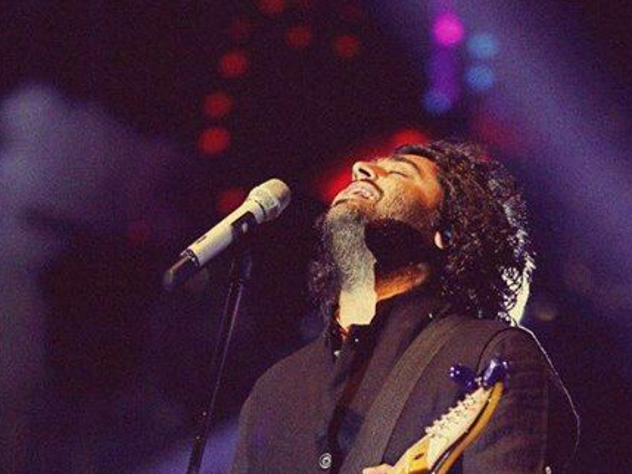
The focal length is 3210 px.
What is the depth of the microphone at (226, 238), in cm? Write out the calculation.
Edge pixels: (170, 288), (286, 184)
Physical span across the line of sight: about 26.2 cm
Span in pixels = sqrt((286 - 170)^2 + (288 - 184)^2) = 156 px
Depth = focal length * physical span / span in pixels = 3210 * 26.2 / 156 = 539.1 cm
